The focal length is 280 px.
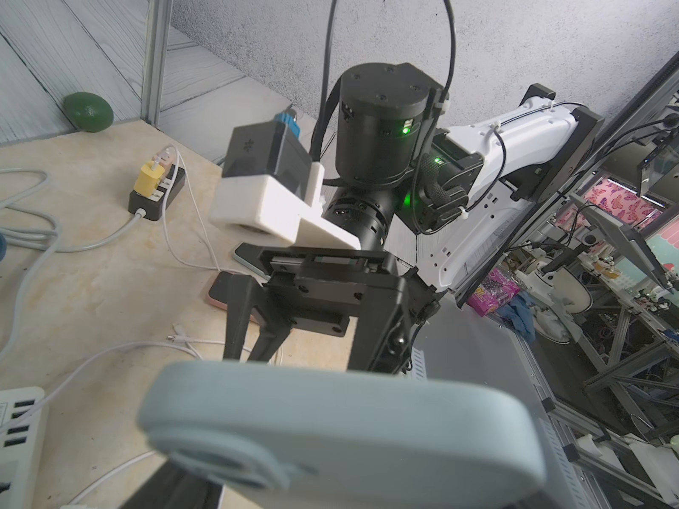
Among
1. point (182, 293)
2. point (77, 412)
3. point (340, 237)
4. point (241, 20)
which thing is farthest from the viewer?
point (241, 20)

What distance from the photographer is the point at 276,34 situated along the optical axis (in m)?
0.670

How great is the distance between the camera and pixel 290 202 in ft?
0.402

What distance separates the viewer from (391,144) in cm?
18.8

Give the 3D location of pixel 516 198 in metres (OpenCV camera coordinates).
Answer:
(0.260, -0.076, 0.436)

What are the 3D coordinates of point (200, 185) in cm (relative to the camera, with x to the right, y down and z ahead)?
(-30.3, -13.8, 61.6)

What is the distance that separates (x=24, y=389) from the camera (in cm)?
23.5

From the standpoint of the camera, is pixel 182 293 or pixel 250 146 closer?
pixel 250 146

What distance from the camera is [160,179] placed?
0.480 m

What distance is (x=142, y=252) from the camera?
42.4 cm

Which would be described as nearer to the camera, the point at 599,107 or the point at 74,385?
the point at 74,385

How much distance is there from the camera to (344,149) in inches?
8.04

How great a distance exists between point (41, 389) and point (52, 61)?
0.538 metres

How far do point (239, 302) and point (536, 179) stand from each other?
44.0 cm

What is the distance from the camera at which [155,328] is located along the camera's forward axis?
14.03 inches

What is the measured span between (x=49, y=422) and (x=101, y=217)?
0.943 feet

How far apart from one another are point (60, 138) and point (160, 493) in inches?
26.82
